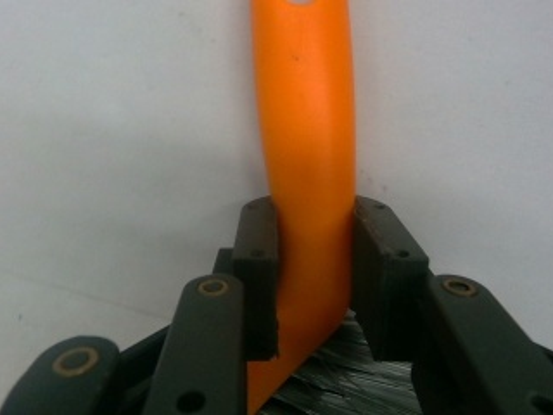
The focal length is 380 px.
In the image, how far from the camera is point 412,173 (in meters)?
0.107

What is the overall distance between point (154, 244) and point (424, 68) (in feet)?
0.302

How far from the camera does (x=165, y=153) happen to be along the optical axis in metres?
0.108

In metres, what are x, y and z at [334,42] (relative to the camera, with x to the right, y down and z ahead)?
(0.012, -0.035, 0.079)

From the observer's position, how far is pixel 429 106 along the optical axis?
0.345ft

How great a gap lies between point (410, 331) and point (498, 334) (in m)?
0.019

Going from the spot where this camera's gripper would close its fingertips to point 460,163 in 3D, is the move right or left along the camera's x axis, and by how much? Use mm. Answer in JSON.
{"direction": "right", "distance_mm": 43}

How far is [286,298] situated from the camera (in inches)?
3.53

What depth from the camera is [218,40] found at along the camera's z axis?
0.105m

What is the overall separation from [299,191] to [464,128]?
0.184 ft

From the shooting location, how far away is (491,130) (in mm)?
106

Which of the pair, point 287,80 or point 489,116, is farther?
point 489,116

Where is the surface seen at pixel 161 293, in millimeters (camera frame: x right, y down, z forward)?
(-34, 26, 112)

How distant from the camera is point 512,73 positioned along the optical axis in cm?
10.4

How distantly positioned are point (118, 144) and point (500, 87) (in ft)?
0.360

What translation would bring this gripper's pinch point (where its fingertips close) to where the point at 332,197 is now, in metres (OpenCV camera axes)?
(0.003, -0.009, -0.028)

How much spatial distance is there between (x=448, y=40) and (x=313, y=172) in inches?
2.34

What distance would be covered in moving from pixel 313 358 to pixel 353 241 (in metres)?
0.033

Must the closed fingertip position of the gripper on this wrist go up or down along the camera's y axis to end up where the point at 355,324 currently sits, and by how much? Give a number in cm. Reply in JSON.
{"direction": "down", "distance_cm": 2.3}

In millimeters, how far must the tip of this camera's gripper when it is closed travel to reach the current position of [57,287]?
77

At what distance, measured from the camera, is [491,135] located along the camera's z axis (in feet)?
0.347

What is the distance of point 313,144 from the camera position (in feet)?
0.266

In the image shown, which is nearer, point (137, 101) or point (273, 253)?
point (273, 253)

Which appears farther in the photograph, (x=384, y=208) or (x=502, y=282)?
(x=502, y=282)

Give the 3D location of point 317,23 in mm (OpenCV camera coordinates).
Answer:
(8, -38, 77)
